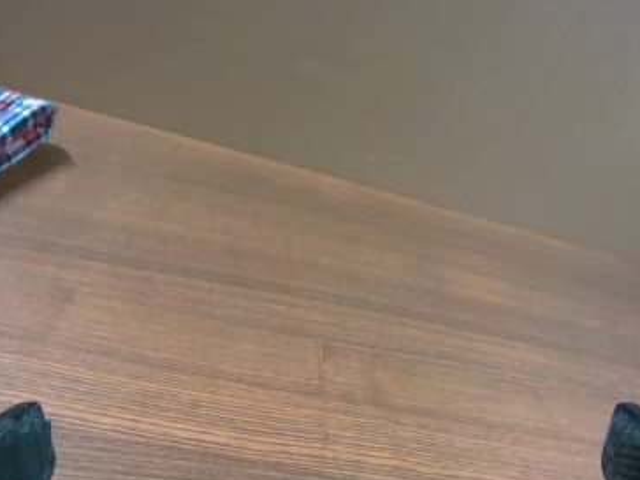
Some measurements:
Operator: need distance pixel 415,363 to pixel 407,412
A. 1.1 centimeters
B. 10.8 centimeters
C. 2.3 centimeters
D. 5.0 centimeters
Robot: D
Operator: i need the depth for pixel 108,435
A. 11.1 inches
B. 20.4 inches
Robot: A
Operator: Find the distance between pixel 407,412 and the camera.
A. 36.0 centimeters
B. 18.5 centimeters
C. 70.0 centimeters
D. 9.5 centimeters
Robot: A
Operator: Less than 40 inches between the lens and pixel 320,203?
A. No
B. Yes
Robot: B
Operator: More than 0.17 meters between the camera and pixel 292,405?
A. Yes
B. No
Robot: A
